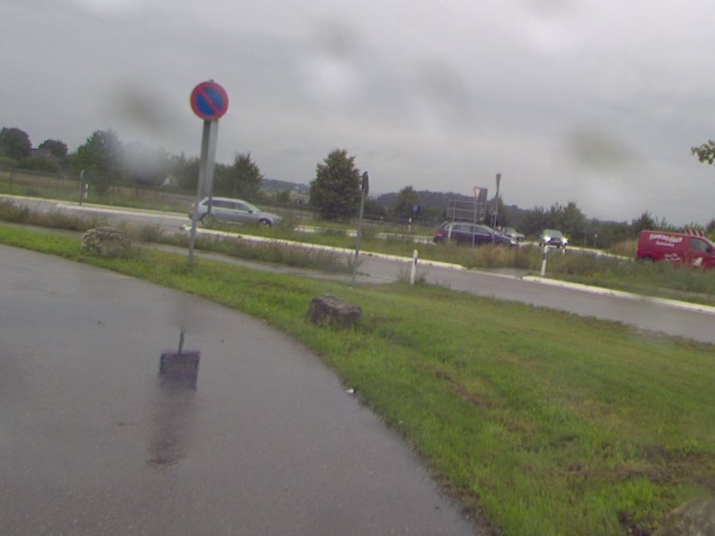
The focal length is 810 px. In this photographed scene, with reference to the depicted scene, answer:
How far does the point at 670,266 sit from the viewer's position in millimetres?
29573

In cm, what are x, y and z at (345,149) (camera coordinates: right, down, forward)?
(-83, -897, 6352)

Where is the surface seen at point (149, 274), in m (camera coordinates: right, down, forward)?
(-2.91, 0.06, 12.08)

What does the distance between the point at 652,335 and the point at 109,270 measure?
1190 centimetres

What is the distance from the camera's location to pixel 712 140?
33.2 ft

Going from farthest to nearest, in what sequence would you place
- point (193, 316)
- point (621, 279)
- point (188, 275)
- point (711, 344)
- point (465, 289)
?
point (621, 279) → point (465, 289) → point (711, 344) → point (188, 275) → point (193, 316)

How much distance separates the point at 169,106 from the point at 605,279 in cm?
1937

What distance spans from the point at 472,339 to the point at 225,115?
6.22m

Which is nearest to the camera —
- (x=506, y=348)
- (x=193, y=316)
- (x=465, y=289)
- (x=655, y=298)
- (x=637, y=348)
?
(x=506, y=348)

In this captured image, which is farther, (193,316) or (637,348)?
(637,348)

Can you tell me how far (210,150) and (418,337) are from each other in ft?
18.9

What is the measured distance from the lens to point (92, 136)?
56795mm

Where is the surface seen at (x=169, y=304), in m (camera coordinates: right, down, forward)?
(-2.11, 0.38, 9.72)

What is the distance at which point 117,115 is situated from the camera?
12392mm

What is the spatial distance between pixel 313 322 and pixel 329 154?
54.6 meters

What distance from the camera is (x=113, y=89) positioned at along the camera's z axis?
1230 centimetres

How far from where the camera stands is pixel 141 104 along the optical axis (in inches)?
493

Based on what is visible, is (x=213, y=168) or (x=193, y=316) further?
(x=213, y=168)

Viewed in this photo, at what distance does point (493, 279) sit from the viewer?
28.5 metres

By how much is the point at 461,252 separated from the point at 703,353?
61.8 feet

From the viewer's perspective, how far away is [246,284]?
37.9 feet

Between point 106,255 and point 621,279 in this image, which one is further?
point 621,279

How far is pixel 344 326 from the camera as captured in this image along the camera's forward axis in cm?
883
